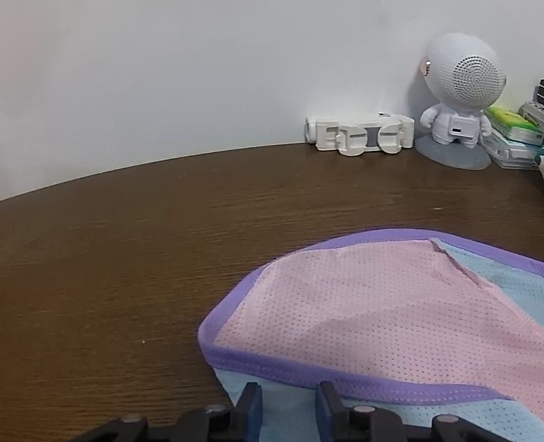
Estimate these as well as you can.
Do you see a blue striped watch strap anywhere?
no
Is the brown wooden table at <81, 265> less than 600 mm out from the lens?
yes
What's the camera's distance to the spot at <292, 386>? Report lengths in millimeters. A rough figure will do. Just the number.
166
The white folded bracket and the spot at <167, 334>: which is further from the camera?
white folded bracket
